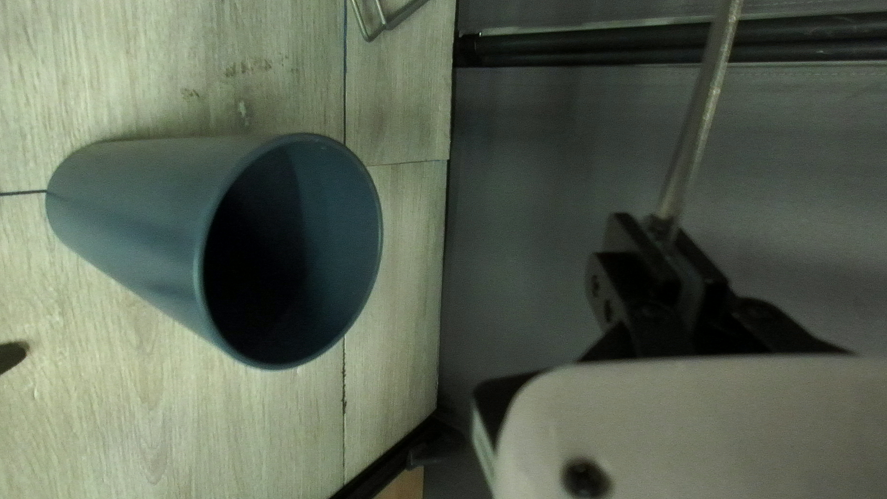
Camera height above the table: 287mm
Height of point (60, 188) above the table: 15mm
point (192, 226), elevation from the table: 145mm
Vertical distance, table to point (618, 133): 154mm
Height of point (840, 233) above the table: 348mm
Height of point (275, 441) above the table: 0mm
